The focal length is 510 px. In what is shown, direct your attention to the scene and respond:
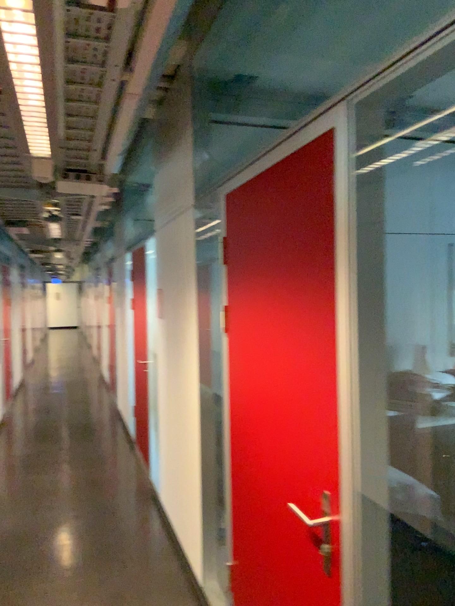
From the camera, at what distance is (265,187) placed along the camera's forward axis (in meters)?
1.70

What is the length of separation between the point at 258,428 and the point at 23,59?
1.36 metres

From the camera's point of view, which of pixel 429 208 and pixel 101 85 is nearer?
pixel 101 85

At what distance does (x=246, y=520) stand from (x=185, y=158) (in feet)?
6.12

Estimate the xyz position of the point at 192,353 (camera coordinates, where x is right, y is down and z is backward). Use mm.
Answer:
(-193, 315, -2824)

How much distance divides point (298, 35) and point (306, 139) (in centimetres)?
176

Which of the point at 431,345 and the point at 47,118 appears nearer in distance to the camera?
the point at 47,118

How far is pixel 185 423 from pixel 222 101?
1.84 meters

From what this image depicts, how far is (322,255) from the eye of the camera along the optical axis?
134cm

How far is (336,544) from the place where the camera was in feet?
4.32

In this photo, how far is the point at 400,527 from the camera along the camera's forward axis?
2.99 metres

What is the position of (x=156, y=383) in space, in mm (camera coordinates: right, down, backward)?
(-458, 570, -3299)

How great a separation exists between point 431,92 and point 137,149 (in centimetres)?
229

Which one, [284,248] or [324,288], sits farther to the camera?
[284,248]

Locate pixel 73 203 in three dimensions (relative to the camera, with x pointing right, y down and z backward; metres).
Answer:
(-1.04, -0.63, -3.43)

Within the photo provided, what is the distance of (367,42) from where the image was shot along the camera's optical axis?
2.94 m

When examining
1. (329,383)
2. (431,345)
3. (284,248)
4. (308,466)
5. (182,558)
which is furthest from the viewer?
(431,345)

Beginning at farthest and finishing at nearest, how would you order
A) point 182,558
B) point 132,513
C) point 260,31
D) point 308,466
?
1. point 132,513
2. point 182,558
3. point 260,31
4. point 308,466

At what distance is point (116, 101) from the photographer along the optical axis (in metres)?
1.81

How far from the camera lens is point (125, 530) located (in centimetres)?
349

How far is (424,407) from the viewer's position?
3.89m

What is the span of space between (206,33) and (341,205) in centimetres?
184

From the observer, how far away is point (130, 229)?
439cm
